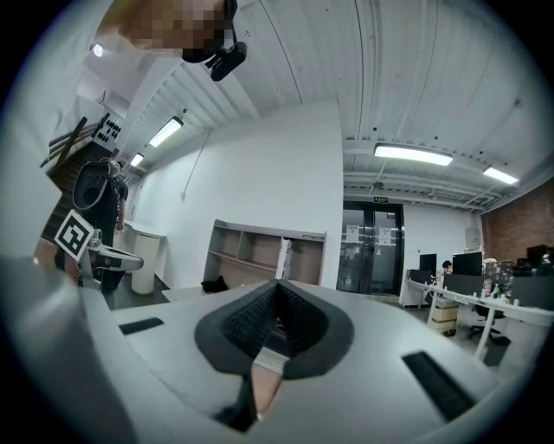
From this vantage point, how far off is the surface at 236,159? 1.412m
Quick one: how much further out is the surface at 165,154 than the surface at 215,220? 1.746m
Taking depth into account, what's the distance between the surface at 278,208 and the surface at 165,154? 4.092m
